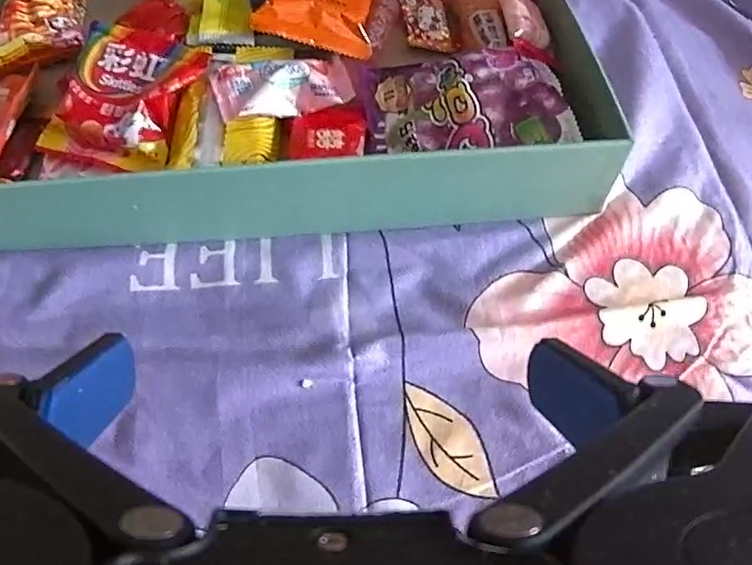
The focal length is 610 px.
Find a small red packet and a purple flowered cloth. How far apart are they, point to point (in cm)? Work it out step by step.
Small red packet: at (331, 132), depth ≈ 31.4 cm
Purple flowered cloth: at (327, 373), depth ≈ 25.8 cm
Offset in the image plane ≈ 11.0 cm
Depth offset = 31.4 − 25.8 = 5.6 cm
Straight-line distance = √(offset in the image plane² + depth offset²) = √(11.0² + 5.6²) = 12.3 cm
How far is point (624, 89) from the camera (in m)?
0.35
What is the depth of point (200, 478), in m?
0.23
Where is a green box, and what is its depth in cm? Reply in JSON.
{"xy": [522, 180], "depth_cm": 27.7}
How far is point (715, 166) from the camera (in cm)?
32.0
